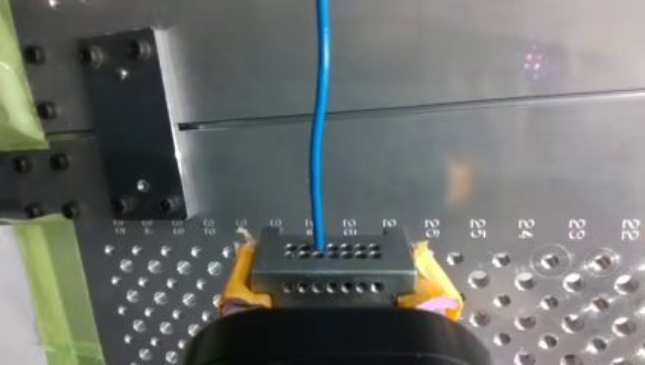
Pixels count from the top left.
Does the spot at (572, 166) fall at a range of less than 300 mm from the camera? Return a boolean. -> True
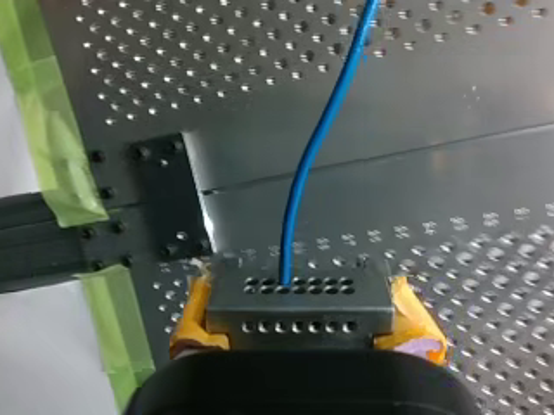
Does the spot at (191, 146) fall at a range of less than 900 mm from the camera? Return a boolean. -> True
